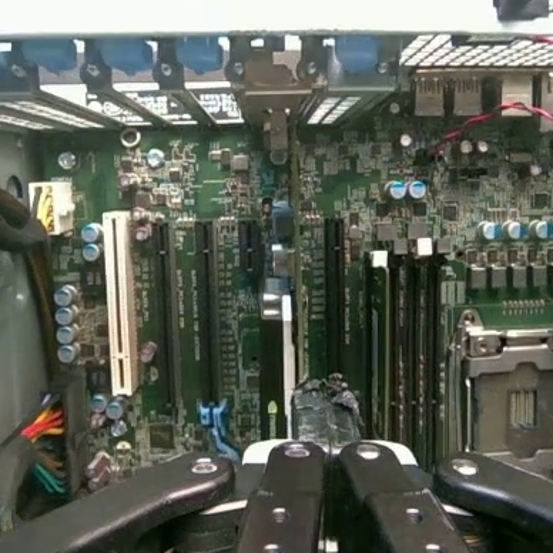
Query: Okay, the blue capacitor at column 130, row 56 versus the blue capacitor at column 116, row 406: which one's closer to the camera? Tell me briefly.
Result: The blue capacitor at column 130, row 56 is closer.
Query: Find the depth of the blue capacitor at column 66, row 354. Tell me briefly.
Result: The blue capacitor at column 66, row 354 sits about 266 millimeters away.
